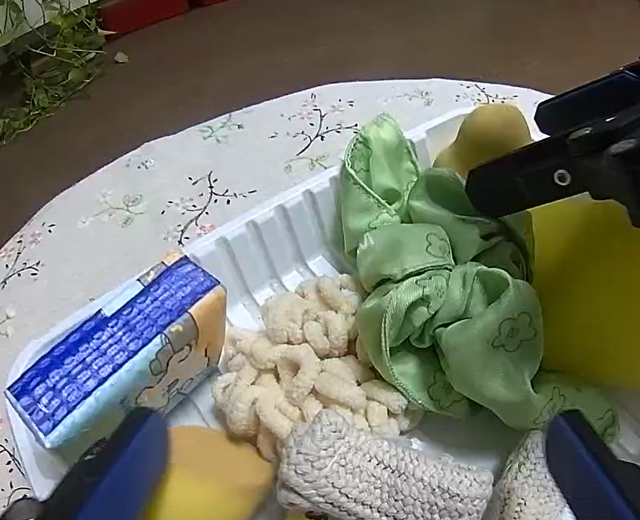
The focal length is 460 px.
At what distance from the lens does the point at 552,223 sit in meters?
0.14

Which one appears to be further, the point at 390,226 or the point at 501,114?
the point at 501,114

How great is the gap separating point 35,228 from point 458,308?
23.2 centimetres

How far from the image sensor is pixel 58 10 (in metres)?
1.11

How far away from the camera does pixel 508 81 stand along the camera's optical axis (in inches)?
46.80

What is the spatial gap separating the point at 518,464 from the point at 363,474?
0.06 m

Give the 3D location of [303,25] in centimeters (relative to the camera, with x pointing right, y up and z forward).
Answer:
(-6.7, 78.6, 140.8)

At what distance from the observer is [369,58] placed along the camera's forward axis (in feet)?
4.09

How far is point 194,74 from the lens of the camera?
1.23 m

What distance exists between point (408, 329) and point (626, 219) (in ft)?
0.26

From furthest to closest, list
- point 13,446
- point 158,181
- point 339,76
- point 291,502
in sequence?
point 339,76 > point 158,181 > point 13,446 > point 291,502

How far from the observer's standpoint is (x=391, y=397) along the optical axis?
13.7 centimetres

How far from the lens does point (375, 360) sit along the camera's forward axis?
0.452 feet

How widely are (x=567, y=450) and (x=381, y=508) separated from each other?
0.05m

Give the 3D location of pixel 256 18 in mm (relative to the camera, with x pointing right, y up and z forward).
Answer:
(-234, 850, 1463)

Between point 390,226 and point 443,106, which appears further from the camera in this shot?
point 443,106

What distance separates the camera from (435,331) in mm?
136

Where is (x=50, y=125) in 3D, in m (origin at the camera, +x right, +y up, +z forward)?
(-0.786, 0.395, 1.141)

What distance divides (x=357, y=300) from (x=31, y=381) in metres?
0.11

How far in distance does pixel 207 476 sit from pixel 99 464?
4.5 cm

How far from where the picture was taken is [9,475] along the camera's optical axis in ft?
0.48

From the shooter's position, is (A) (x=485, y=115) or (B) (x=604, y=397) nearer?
(B) (x=604, y=397)

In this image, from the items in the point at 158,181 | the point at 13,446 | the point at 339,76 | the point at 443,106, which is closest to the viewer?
the point at 13,446
